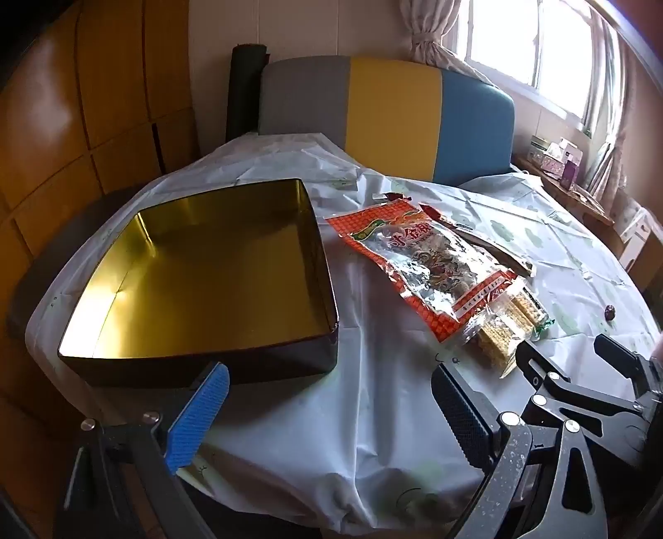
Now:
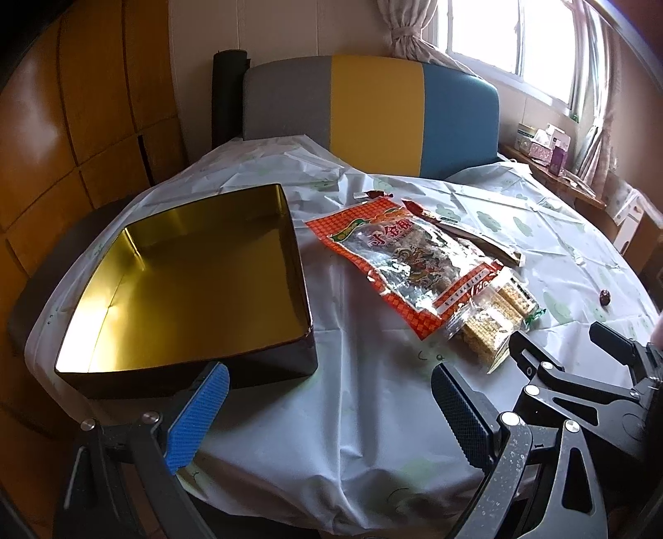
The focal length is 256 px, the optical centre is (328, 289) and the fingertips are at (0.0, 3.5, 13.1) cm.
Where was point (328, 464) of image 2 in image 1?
[344, 462]
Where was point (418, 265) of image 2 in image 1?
[437, 269]
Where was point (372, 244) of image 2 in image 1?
[392, 245]
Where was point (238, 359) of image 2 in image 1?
[253, 353]
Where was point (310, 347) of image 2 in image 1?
[332, 343]
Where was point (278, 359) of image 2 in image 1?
[296, 354]
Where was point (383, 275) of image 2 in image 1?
[404, 276]
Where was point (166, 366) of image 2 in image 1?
[175, 356]
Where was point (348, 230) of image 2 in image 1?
[368, 230]
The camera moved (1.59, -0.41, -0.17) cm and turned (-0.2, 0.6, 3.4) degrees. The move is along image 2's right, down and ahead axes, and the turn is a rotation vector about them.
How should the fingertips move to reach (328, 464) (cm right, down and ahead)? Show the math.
Same point in image 1: (344, 462)
Lens distortion: too large to triangulate
Estimated depth ≈ 14.8 cm
Right of the camera ≈ 0.0 cm
Down from the camera ≈ 12.2 cm
From the fingertips = (right, down, depth) − fingertips = (0.0, 12.2, 14.8) − (0.0, 3.5, 13.1) = (0.0, 8.7, 1.7) cm
Would the fingertips close on that exact spot? no
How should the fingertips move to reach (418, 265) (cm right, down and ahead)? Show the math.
Same point in image 1: (437, 269)
Lens distortion: too large to triangulate
Estimated depth ≈ 25.2 cm
Right of the camera ≈ 9.3 cm
Down from the camera ≈ -2.4 cm
From the fingertips = (right, down, depth) − fingertips = (9.3, -2.4, 25.2) − (0.0, 3.5, 13.1) = (9.3, -5.9, 12.1) cm
Would the fingertips close on that exact spot? no
